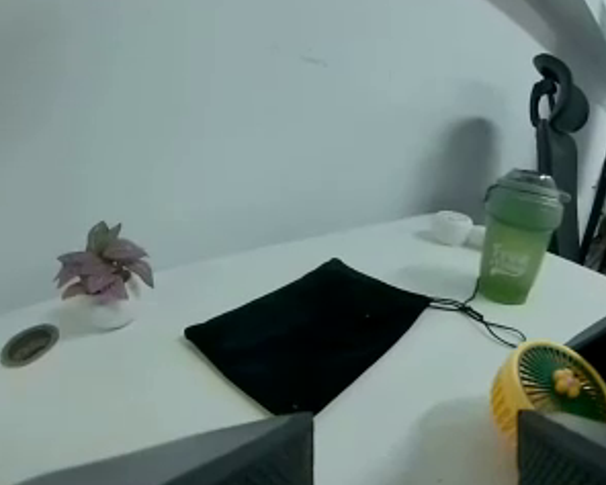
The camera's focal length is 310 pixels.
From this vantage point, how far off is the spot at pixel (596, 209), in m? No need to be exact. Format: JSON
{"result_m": 0.78}

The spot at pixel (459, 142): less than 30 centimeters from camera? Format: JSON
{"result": false}

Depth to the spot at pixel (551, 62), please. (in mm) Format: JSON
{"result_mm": 471}

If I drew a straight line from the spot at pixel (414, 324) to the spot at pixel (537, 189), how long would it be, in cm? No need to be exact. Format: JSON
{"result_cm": 19}

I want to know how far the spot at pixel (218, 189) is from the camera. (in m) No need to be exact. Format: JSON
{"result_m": 0.51}

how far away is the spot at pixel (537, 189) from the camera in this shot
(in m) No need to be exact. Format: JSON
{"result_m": 0.25}

